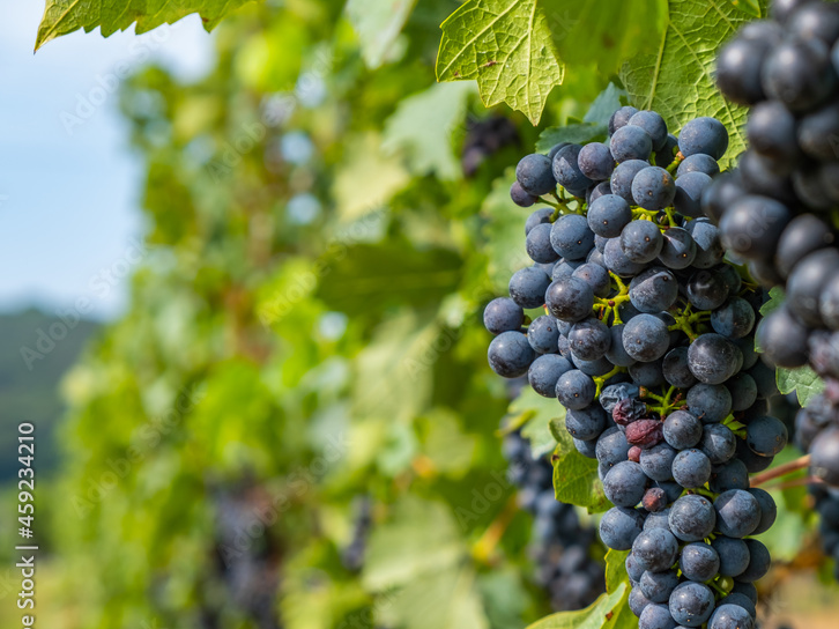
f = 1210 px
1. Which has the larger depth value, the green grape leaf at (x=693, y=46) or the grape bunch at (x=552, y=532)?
It's the grape bunch.
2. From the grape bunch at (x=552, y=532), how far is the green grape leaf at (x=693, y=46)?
0.354 meters
